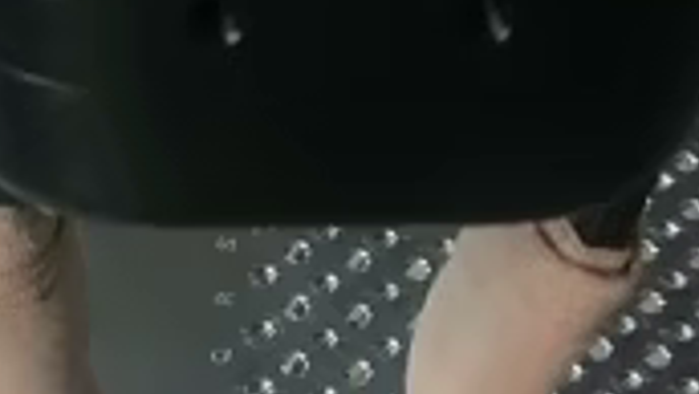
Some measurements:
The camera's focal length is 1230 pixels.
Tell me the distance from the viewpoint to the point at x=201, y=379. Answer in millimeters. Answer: 362 millimeters
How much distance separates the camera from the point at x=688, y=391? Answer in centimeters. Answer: 41.5 centimeters
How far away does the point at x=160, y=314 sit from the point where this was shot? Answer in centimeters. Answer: 37.0 centimeters
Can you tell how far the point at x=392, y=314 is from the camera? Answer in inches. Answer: 15.5 inches
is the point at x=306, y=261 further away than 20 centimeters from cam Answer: Yes
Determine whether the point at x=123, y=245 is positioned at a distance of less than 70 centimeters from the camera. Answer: Yes
